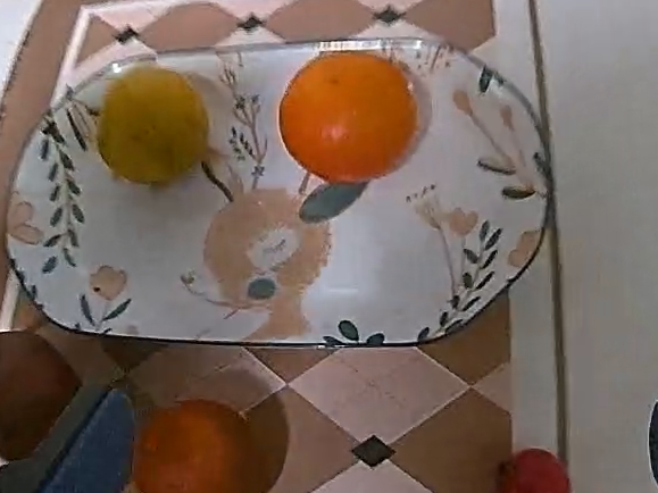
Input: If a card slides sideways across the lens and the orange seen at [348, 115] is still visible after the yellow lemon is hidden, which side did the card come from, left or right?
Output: left
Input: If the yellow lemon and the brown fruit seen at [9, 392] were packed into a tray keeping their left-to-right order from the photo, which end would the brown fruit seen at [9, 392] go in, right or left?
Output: left
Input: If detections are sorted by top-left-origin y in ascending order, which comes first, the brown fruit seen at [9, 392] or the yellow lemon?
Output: the yellow lemon
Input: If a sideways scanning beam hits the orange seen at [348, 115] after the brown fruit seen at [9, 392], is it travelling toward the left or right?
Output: right
